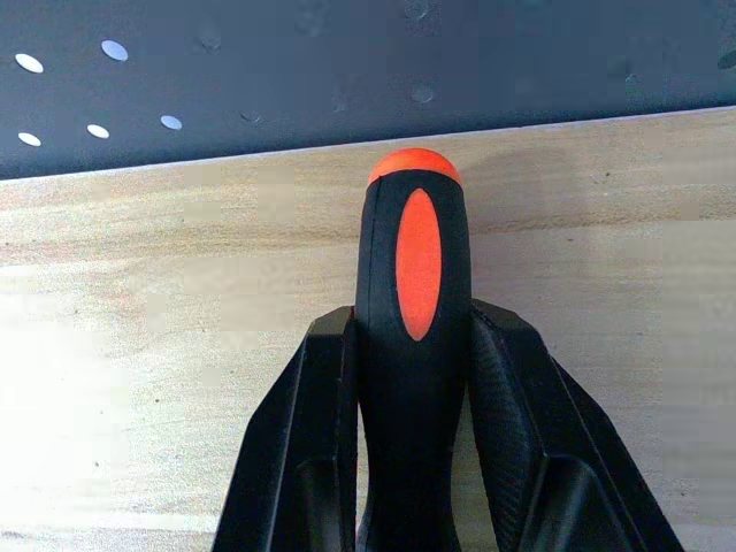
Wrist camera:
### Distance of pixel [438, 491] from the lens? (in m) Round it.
It's 0.08 metres away.

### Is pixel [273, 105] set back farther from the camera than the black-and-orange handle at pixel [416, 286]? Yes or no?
Yes.

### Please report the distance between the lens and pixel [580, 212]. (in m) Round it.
0.12 metres.

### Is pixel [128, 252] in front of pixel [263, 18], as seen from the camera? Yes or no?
No.

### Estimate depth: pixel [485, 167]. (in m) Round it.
Pixel [485, 167] sits about 0.13 metres away.

